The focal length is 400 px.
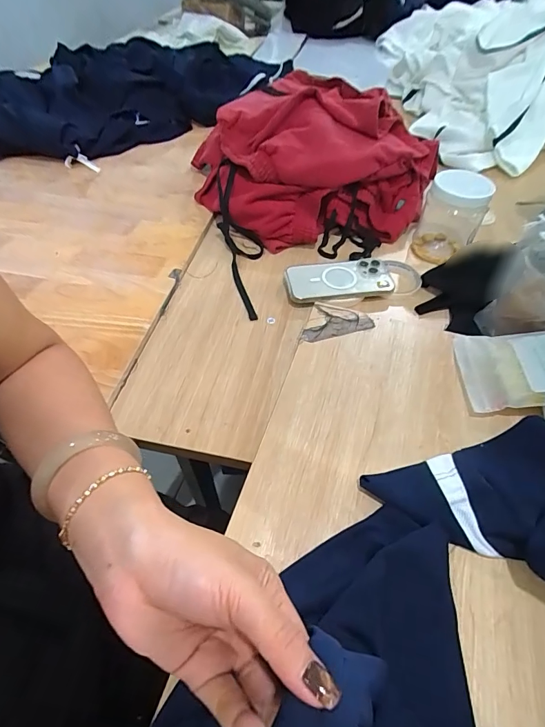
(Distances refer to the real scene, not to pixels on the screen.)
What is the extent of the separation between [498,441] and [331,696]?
0.304m

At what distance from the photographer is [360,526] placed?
359 millimetres

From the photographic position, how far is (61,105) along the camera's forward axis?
3.074ft

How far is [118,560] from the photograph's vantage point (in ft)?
0.670

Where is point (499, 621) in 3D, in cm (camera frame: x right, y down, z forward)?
(18.6, 21.0, 32.3)

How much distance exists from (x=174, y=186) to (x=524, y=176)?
758mm

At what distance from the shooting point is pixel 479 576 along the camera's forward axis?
340 mm

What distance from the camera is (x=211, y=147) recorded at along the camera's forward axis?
759 mm

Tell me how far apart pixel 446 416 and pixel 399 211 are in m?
0.427

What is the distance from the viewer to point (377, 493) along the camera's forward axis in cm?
37.7

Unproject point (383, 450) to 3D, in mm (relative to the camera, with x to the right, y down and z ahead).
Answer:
(116, 91, 413)

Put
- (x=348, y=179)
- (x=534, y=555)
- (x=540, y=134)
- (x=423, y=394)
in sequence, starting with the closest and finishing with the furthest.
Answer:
(x=534, y=555) → (x=423, y=394) → (x=348, y=179) → (x=540, y=134)

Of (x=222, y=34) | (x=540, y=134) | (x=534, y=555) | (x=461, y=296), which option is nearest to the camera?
(x=534, y=555)

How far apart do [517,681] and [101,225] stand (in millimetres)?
820

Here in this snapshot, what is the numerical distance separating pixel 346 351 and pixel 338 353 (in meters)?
0.011

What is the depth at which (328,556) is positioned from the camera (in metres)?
0.339

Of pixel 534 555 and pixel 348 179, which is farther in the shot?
pixel 348 179

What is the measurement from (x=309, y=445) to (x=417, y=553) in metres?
0.139

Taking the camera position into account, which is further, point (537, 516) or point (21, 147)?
point (21, 147)

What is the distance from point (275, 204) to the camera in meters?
0.654

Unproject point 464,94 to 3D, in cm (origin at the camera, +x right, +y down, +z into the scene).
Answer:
(47.8, -67.1, 98.5)

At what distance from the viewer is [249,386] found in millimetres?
510
